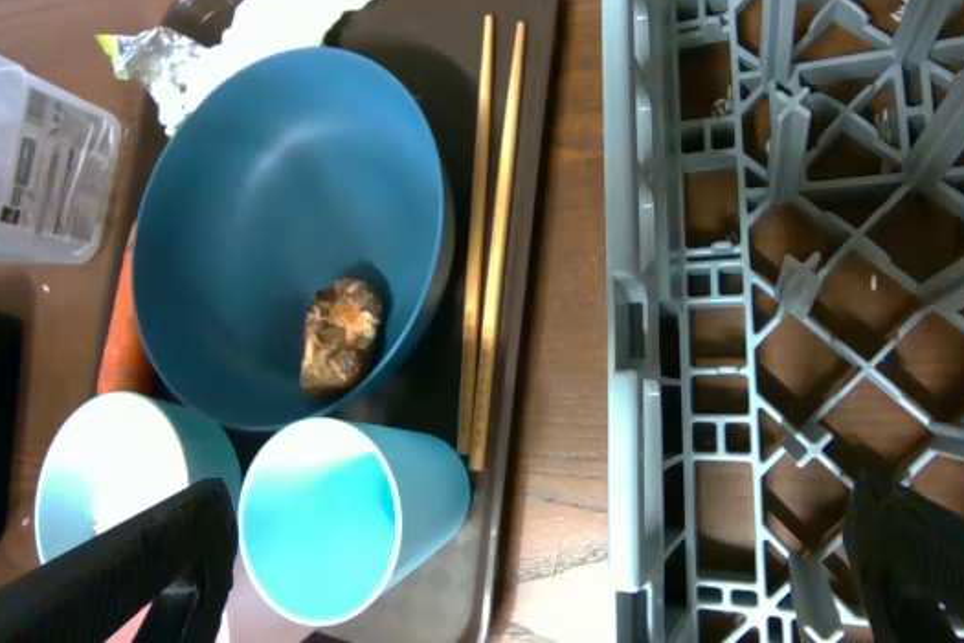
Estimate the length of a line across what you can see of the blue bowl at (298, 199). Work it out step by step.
True span ≈ 18.8 cm
Edges: (134, 285), (445, 190)
Apparent span = √((445 − 134)² + (285 − 190)²) = 325 px
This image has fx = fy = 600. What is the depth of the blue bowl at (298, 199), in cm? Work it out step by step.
Depth = focal length × true span / apparent span = 600 × 18.8 / 325 = 34.7 cm
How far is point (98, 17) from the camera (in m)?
0.467
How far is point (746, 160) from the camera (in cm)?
26.4
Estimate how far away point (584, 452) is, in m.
0.288
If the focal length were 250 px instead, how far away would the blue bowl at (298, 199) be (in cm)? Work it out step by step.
Depth = focal length × true span / apparent span = 250 × 18.8 / 325 = 14.5 cm
